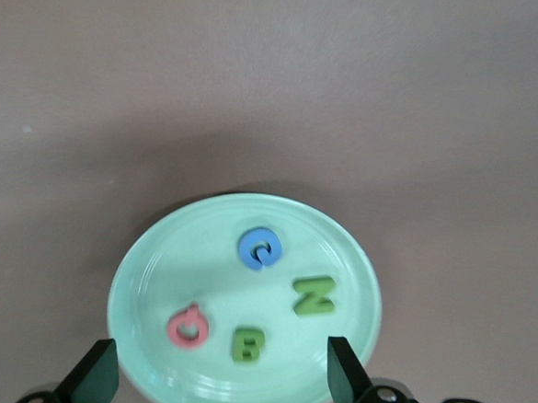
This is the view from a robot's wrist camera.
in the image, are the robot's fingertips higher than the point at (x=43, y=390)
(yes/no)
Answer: Yes.
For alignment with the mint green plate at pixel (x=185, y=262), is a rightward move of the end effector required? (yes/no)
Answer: No.
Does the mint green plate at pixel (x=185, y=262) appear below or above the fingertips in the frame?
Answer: Above.
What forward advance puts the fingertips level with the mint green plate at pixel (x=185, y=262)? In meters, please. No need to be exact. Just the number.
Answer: 0.10
